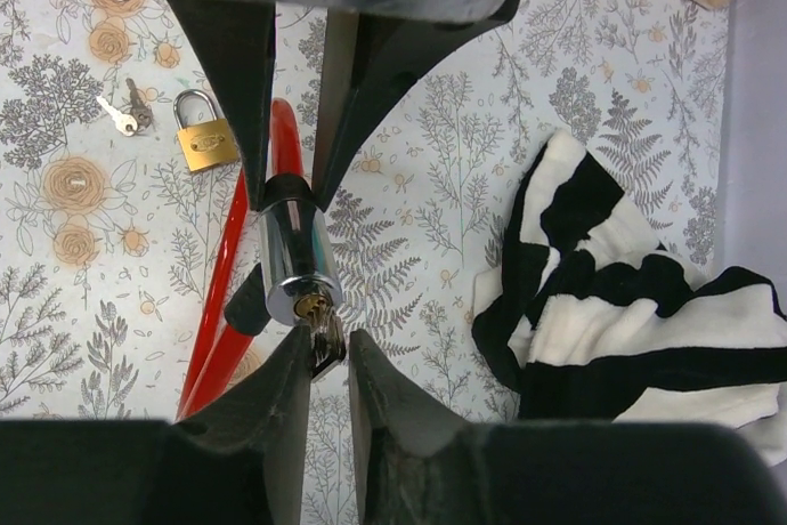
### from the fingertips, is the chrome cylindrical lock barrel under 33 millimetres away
yes

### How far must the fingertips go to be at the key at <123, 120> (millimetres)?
280 millimetres

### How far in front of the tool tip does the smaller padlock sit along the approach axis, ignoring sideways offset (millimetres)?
220 millimetres

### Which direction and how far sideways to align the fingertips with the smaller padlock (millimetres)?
88 millimetres left

